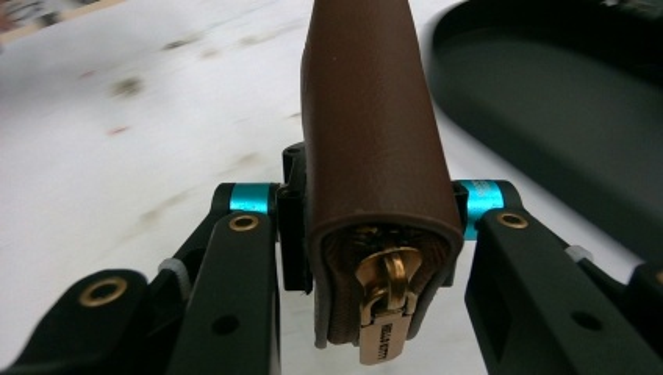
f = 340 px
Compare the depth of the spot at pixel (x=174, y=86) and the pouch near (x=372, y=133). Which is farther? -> the spot at pixel (x=174, y=86)
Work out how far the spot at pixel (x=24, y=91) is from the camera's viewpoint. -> ~29.7 centimeters
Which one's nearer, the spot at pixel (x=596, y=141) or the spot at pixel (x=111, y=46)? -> the spot at pixel (x=596, y=141)
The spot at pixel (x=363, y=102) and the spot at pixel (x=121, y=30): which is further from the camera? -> the spot at pixel (x=121, y=30)
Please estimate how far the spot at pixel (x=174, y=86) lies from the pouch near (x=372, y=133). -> ~25.9 centimeters
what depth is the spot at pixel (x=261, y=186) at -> ~9.4 centimeters
